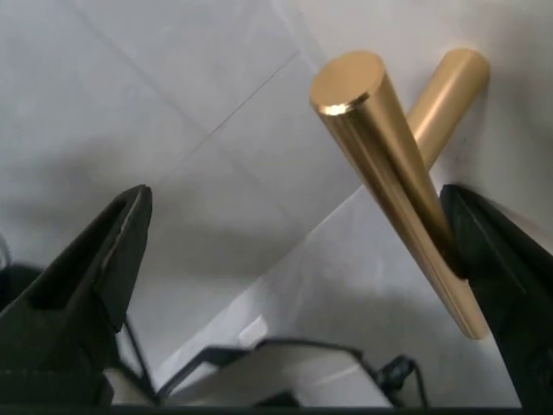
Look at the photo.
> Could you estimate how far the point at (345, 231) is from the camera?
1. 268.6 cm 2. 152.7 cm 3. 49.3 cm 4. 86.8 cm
4
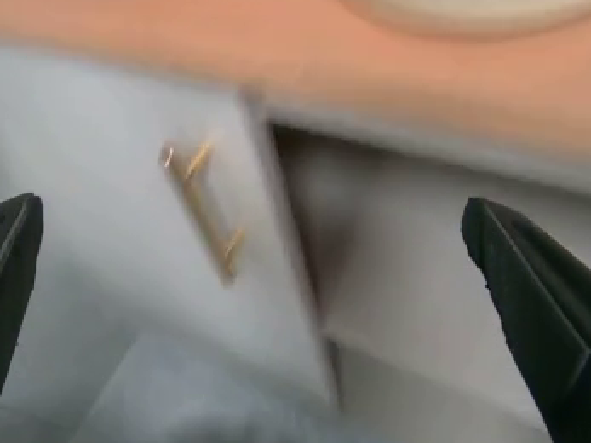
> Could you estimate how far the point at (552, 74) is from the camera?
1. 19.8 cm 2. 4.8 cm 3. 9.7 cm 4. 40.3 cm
1
